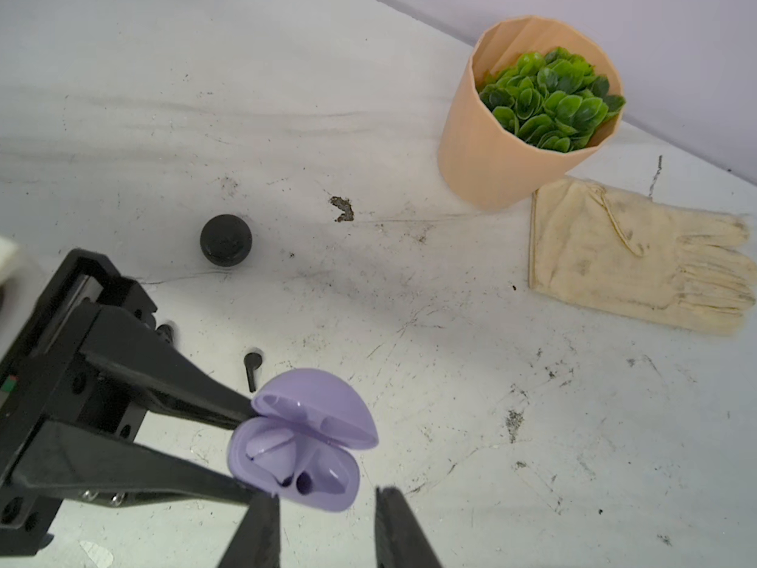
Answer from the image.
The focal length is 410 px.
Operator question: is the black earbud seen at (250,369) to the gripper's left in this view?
Yes.

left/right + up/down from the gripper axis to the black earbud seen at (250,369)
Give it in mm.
62 millimeters left, then 145 millimeters down.

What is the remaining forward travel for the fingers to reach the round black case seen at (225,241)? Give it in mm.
303 millimeters.

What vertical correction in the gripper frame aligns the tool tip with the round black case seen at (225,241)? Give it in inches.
2.4 inches down.

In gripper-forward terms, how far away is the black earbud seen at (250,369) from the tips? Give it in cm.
23.0 centimeters.

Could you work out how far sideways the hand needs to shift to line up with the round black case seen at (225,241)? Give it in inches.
3.5 inches left.

